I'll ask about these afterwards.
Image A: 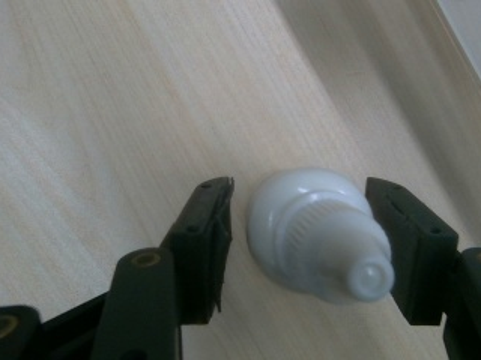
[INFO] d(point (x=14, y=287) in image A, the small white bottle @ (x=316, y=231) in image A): 11.4 cm
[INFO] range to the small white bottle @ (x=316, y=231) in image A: 7.6 cm
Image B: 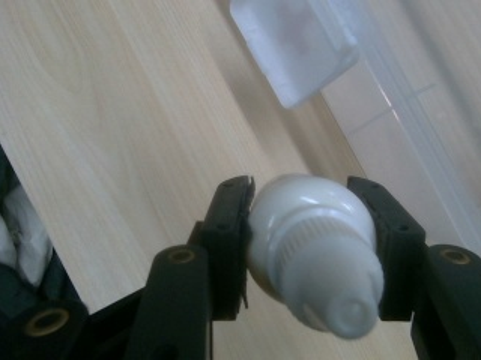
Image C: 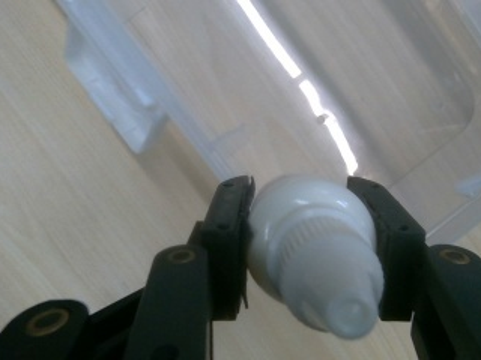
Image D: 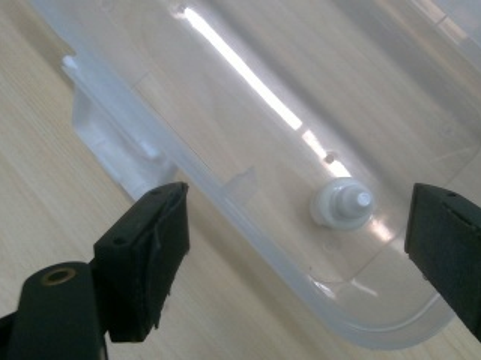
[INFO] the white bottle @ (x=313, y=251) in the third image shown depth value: 6.4 cm
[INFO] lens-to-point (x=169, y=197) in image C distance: 24.5 cm
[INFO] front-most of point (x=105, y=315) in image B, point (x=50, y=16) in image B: point (x=105, y=315) in image B
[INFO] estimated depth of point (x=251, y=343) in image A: 12.5 cm
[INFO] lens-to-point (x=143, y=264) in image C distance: 24.8 cm
